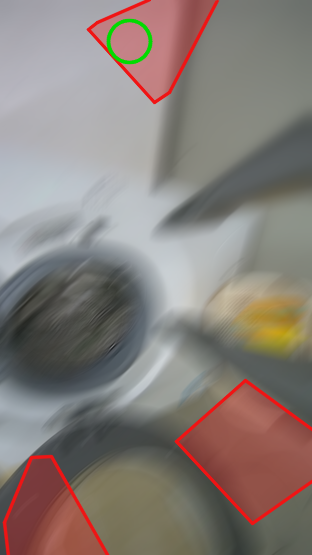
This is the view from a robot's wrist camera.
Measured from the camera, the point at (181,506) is 388 mm away.
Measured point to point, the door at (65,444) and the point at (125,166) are 905 mm apart.
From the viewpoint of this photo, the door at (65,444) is 415 mm away.
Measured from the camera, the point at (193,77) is 803 mm away.
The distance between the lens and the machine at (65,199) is 323 mm.
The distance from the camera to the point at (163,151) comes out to 909 mm.
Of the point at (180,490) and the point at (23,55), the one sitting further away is the point at (23,55).
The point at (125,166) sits 859 mm from the camera.
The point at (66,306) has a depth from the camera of 784 mm.
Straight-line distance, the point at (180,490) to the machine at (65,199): 584 mm.
